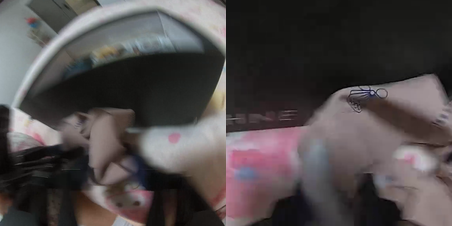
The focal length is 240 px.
Operator: does the surface at (274, 18) sit further than 1.1 inches away from the lens
Robot: yes
Operator: does the surface at (292, 156) sit further than 2.5 inches away from the lens
Robot: yes
Operator: does the black box at (296, 11) sit further than 6 inches away from the lens
Robot: no
Operator: does the beige printed cloth at (398, 133) sit further than 6.5 inches away from the lens
Robot: no
